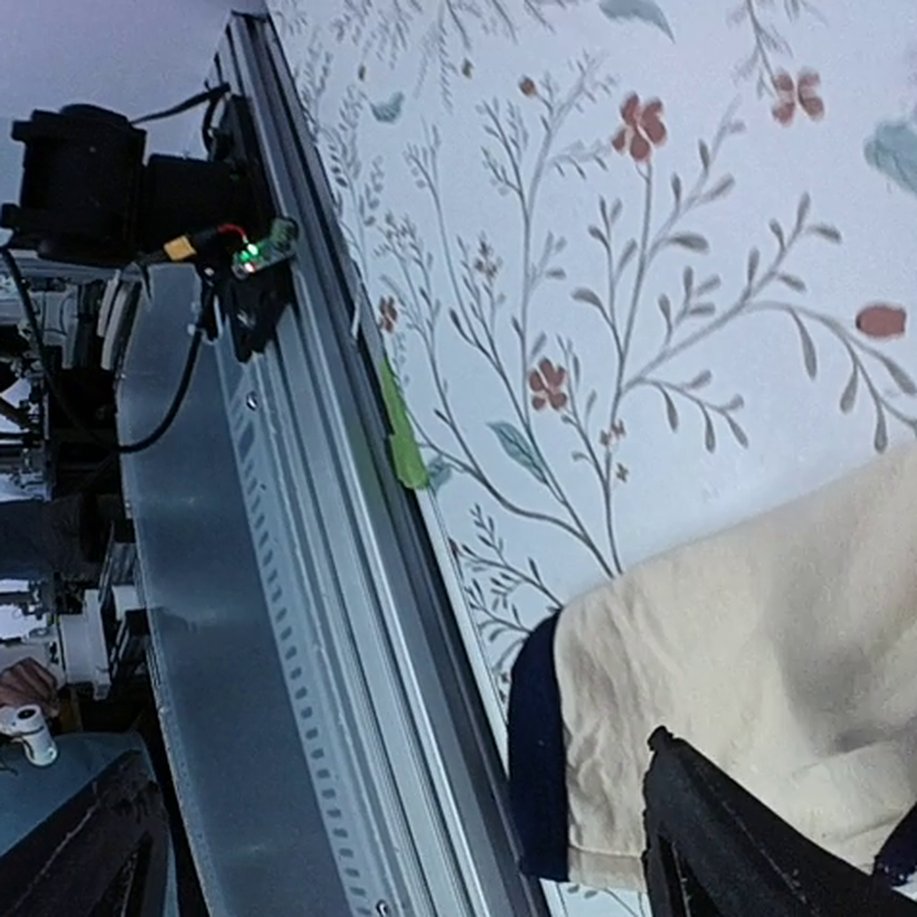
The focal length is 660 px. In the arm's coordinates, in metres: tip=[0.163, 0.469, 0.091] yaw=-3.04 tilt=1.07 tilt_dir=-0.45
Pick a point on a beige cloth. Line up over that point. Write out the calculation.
Beige cloth: pixel (821, 646)
Spot straight below the gripper: (697, 673)
Gap right in the picture ≈ 0.033 m
Gap up in the picture ≈ 0.012 m
Picture right, in the arm's axes = (cos(yaw), sin(yaw)) = (cos(-3.04), sin(-3.04)) = (-0.995, -0.101)
Picture up, in the arm's axes = (-sin(yaw), cos(yaw)) = (0.101, -0.995)
Move = gap right × picture right + gap up × picture up = 0.033 × (-0.995, -0.101) + 0.012 × (0.101, -0.995) = (-0.032, -0.015) m
Goal = tip + move = (0.163, 0.469) + (-0.032, -0.015) = (0.131, 0.454) m
Distance to move = √((-0.032)² + (-0.015)²) = 0.035 m
Lined up before moving (within 0.02 m)? 0.035 ≥ 0.02, so no
